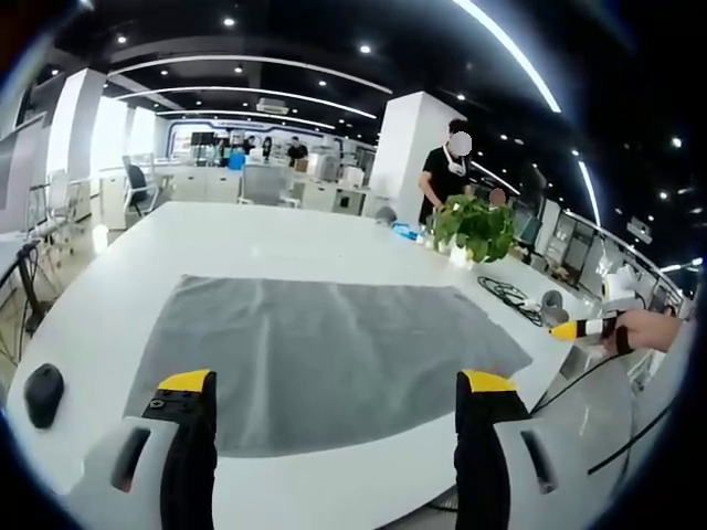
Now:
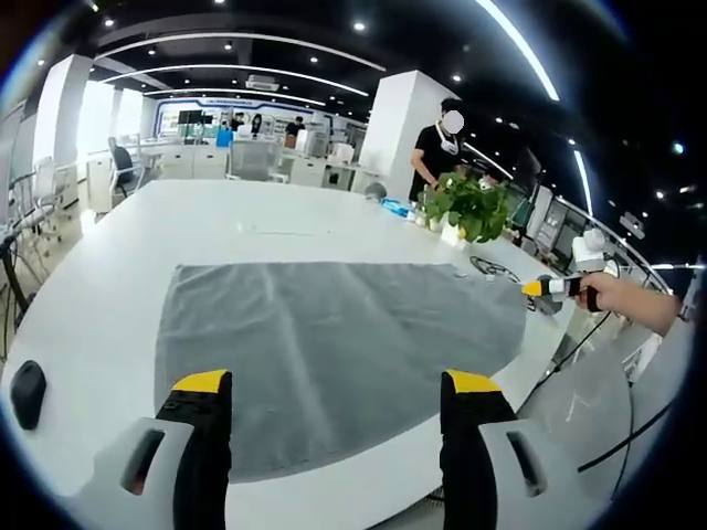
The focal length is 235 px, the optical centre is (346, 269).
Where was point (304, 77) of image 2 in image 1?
[313, 101]
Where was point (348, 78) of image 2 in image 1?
[356, 101]
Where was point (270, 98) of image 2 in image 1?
[280, 122]
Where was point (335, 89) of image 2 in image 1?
[344, 113]
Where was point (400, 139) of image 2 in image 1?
[408, 161]
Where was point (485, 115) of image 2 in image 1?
[490, 133]
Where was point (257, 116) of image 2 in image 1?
[268, 139]
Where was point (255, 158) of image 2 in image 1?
[267, 182]
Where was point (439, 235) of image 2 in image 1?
[447, 257]
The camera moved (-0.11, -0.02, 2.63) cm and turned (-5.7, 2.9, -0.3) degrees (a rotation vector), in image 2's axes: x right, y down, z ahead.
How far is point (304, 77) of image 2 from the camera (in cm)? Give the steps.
In image 1: (313, 101)
Lens distortion: too large to triangulate
Depth ≈ 440.0 cm
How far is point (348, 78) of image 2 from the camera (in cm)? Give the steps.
In image 1: (356, 101)
Lens distortion: too large to triangulate
Depth ≈ 419.0 cm
